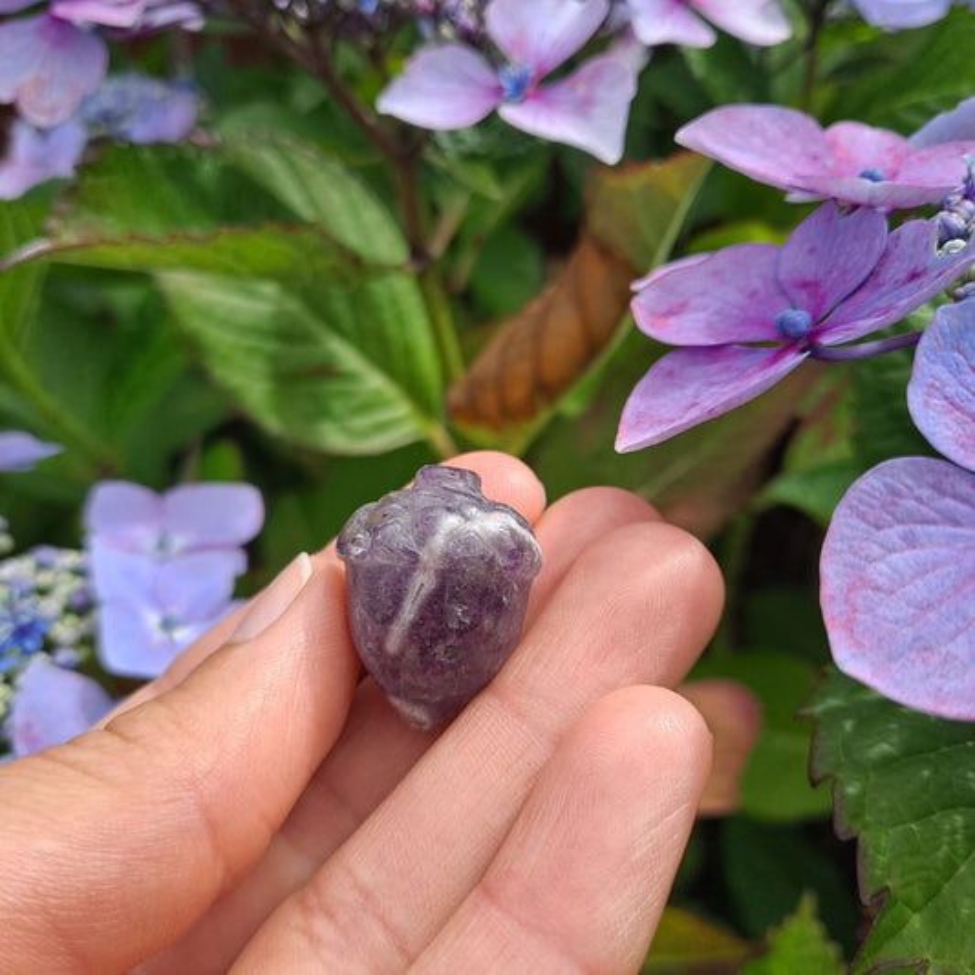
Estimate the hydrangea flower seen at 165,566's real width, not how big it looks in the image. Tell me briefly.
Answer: About 3.0cm across.
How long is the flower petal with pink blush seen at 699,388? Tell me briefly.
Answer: Somewhere around 2.1cm.
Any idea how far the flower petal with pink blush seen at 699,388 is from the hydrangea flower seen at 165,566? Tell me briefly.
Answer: Looks like 9.4cm.
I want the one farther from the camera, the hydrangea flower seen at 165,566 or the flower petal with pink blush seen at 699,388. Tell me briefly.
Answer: The more distant is the hydrangea flower.
